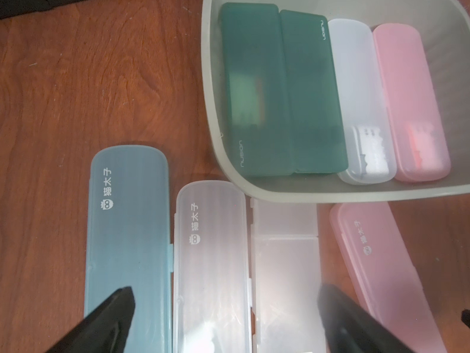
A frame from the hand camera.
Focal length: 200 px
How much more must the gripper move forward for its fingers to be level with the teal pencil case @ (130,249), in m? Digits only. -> 0.082
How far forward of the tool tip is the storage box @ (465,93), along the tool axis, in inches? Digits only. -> 8.5
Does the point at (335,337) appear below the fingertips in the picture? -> yes
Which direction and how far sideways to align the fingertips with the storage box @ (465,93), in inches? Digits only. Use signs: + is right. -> 12.2
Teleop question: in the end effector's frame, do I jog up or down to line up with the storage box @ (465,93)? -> up
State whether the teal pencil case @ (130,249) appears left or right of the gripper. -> left
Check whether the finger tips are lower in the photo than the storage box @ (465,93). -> yes
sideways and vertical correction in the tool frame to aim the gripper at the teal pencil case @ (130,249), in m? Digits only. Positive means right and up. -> (-0.095, -0.057)
